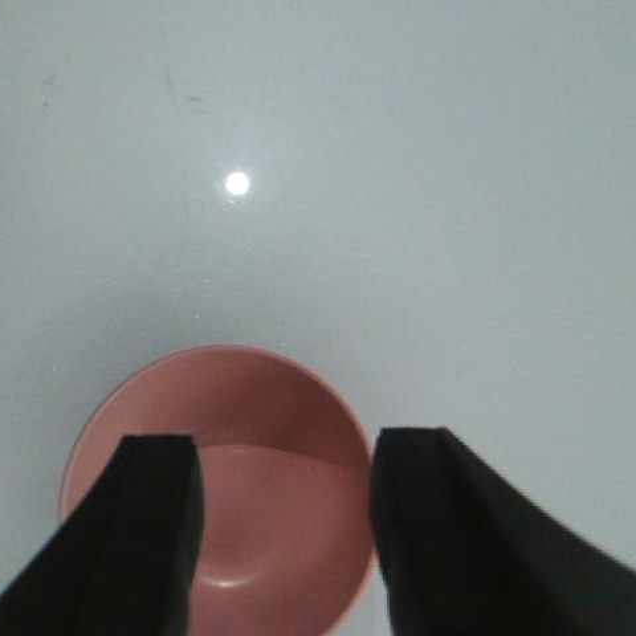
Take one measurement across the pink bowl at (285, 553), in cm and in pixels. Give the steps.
Actual span ≈ 13.0 cm
Edges: (121, 385), (355, 596)
Apparent span = √((355 - 121)² + (596 - 385)²) = 315 px
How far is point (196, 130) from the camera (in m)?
0.396
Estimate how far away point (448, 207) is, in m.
0.381
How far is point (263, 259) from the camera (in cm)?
36.8
